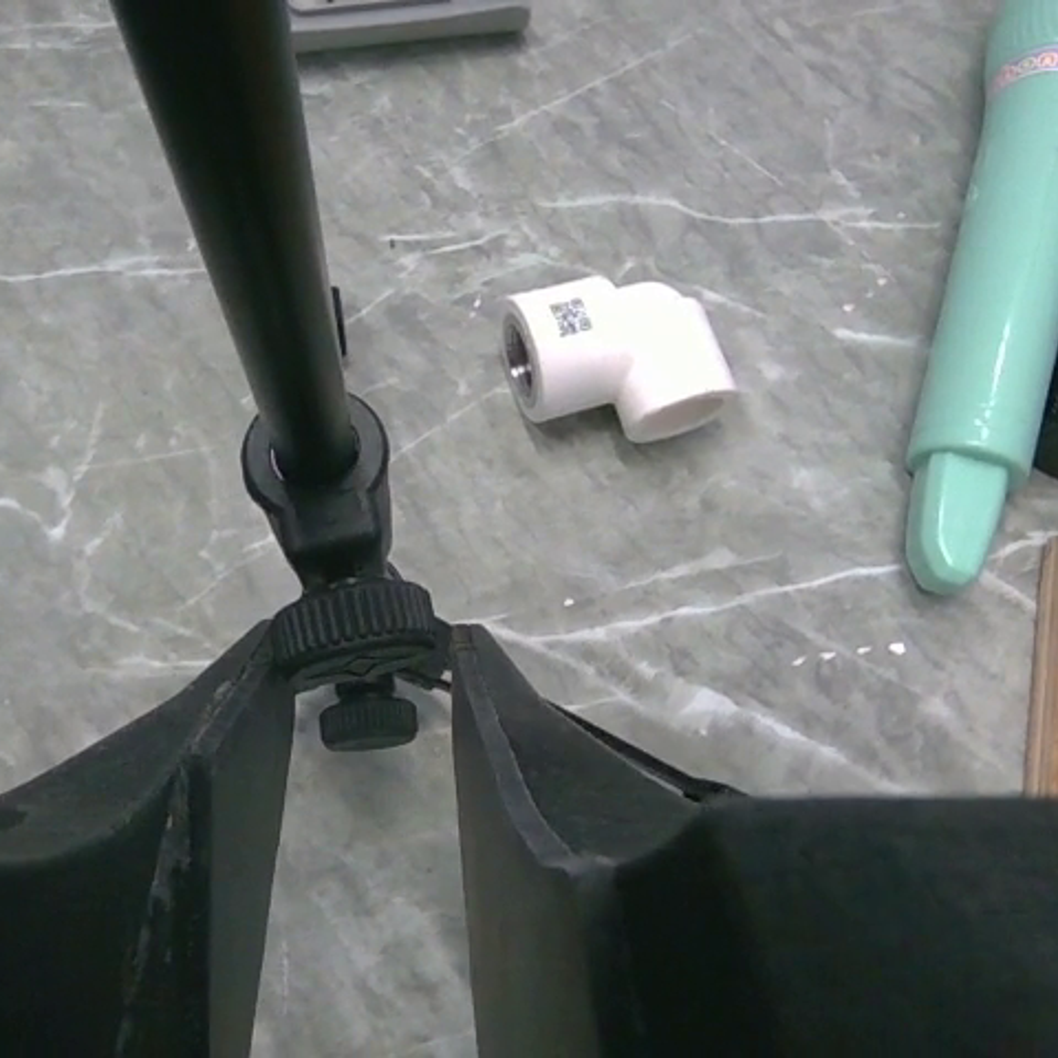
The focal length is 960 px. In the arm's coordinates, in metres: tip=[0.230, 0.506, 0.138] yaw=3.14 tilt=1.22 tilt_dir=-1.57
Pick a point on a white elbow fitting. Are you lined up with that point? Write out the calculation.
White elbow fitting: at (605, 347)
Going straight down, the gripper lands at: (368, 644)
Offset right in the picture ≈ 0.060 m
Offset up in the picture ≈ 0.103 m
Picture right, in the arm's axes = (cos(yaw), sin(yaw)) = (cos(3.14), sin(3.14)) = (-1.000, 0.002)
Picture up, in the arm's axes = (-sin(yaw), cos(yaw)) = (-0.002, -1.000)
Move = offset right * picture right + offset up * picture up = 0.060 * (-1.000, 0.002) + 0.103 * (-0.002, -1.000) = (-0.060, -0.103) m
New position = tip + move = (0.230, 0.506) + (-0.060, -0.103) = (0.170, 0.403) m
Distance to move = sqrt((-0.060)^2 + (-0.103)^2) = 0.119 m
Lined up (within 0.02 m)? 0.119 >= 0.02, so no
